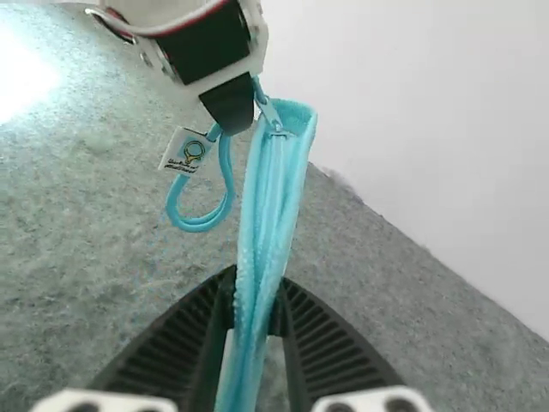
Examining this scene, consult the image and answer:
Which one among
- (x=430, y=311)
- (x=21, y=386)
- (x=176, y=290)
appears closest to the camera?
(x=21, y=386)

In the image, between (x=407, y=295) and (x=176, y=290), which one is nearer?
(x=176, y=290)

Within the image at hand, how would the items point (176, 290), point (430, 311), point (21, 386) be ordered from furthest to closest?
point (430, 311)
point (176, 290)
point (21, 386)

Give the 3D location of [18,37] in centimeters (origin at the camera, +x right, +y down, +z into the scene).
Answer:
(-34.6, -22.5, 53.5)

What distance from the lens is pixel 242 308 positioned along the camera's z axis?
0.398ft

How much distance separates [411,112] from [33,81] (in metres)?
0.453

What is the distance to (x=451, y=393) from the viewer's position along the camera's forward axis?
1.201 ft

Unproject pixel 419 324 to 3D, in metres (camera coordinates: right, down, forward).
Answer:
(0.159, 0.131, 0.417)

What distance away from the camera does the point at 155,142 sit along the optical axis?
1.525ft

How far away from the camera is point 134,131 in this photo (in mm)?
467

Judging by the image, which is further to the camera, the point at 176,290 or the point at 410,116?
the point at 410,116

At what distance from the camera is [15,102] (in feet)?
1.410

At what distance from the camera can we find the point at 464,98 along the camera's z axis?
422 mm

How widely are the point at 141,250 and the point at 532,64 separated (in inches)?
15.94

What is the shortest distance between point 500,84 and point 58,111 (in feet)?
1.564

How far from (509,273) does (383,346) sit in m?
0.197

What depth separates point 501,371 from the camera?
0.405 meters

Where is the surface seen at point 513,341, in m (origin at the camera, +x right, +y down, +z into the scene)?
(0.276, 0.159, 0.443)

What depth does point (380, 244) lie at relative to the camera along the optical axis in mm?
495

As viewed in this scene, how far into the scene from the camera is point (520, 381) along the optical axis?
40.3 cm

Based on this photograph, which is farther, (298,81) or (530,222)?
(298,81)

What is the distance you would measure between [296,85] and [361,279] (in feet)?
0.931

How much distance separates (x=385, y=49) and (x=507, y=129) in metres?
0.159
